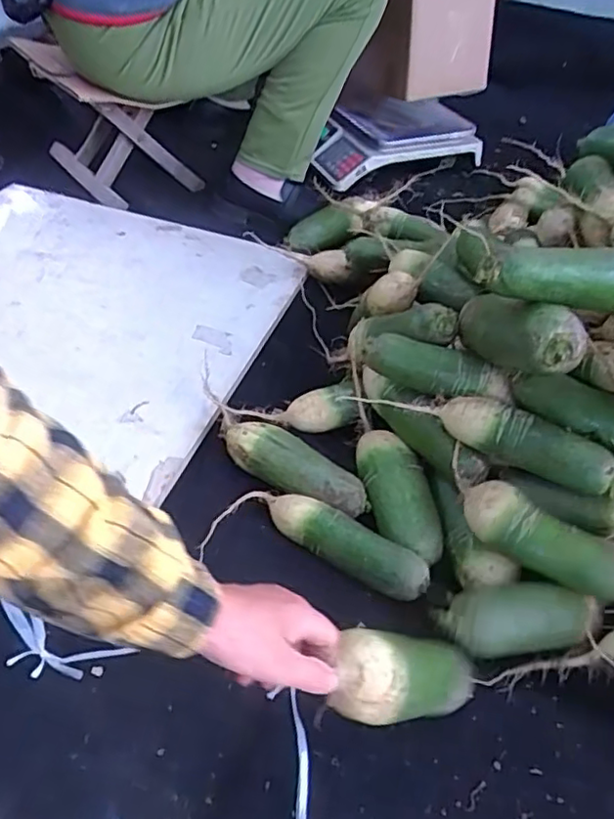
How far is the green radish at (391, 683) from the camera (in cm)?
48.2
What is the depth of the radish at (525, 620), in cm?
57.1
